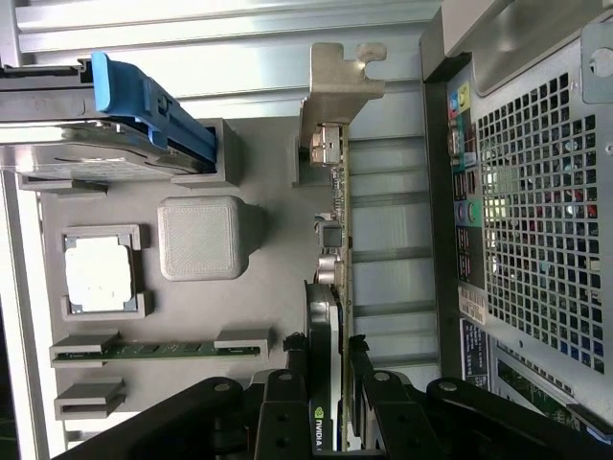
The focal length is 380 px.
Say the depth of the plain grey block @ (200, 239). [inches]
5.0
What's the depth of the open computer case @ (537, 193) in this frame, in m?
0.164
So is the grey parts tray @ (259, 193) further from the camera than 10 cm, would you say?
Yes.
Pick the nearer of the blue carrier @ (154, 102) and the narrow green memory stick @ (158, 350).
blue carrier
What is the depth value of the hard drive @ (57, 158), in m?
0.151
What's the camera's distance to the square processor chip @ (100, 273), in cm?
25.2
